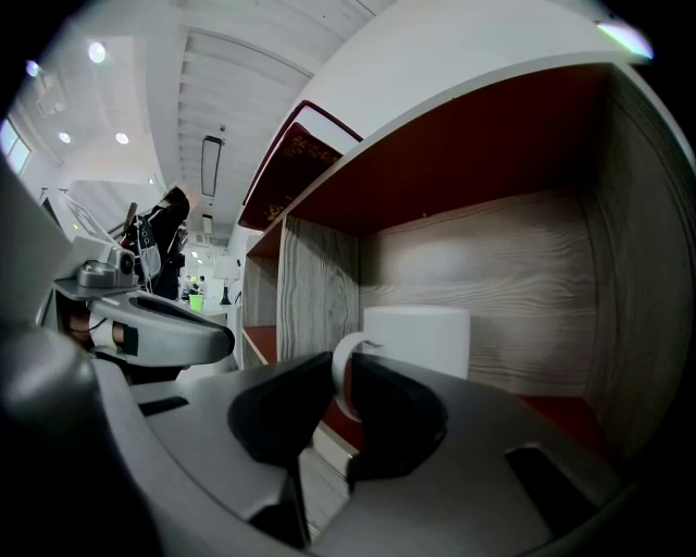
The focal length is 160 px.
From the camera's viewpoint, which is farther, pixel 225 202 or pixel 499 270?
pixel 225 202

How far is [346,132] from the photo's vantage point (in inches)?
4.93

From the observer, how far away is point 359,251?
27.6 cm

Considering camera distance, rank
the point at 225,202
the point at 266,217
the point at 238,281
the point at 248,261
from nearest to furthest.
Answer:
the point at 266,217, the point at 248,261, the point at 238,281, the point at 225,202

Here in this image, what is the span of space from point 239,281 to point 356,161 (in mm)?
1526

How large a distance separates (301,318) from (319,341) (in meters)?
0.042

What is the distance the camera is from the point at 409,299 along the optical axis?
20.3 centimetres

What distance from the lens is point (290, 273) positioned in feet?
0.628

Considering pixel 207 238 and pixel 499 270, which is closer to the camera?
pixel 499 270

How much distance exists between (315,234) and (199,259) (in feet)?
13.715

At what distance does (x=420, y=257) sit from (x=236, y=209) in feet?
12.804

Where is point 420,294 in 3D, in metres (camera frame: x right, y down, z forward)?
(0.090, 0.024, 0.192)

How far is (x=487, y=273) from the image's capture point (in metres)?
0.137

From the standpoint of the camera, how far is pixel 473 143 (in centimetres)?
7.5

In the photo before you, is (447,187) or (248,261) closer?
(447,187)

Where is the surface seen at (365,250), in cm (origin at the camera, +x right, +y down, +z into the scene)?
(3.1, -4.0, 26.7)

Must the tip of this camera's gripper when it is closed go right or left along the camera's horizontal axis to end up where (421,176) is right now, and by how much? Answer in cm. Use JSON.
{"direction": "right", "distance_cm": 6.9}

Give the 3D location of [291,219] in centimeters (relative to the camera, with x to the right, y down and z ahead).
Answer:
(-7.0, -7.0, 19.6)

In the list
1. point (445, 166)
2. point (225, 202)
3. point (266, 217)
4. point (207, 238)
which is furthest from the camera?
point (207, 238)

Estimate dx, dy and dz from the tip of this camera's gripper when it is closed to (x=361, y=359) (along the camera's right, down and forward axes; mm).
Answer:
(16, 0, -11)

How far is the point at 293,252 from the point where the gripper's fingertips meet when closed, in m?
0.134

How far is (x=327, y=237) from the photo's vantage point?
0.233 m

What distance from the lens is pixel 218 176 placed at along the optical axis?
196.3 cm

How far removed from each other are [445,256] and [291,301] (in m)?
0.188

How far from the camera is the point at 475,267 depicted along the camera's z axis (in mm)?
147

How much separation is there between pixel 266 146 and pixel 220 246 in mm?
2726

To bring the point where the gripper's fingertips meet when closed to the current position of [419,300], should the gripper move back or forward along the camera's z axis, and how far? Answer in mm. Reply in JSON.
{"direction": "forward", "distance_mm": 86}
